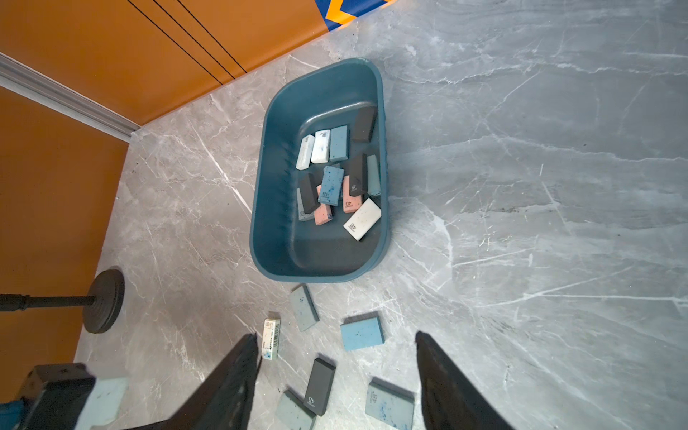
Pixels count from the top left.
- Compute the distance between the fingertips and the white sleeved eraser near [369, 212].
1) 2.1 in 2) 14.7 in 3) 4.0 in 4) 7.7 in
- 4)
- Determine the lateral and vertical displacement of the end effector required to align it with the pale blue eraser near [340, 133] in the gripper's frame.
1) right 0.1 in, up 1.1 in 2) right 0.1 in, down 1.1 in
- 1)
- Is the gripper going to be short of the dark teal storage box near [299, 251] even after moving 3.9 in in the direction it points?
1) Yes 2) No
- 1)
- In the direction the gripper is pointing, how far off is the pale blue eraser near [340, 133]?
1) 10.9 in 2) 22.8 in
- 1)
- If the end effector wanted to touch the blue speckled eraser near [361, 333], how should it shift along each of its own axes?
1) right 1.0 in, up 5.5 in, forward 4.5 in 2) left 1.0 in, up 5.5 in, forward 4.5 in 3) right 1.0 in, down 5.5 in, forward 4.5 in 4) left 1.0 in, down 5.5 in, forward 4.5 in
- 3)
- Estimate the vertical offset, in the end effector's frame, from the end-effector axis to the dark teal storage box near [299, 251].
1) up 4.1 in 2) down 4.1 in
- 2)
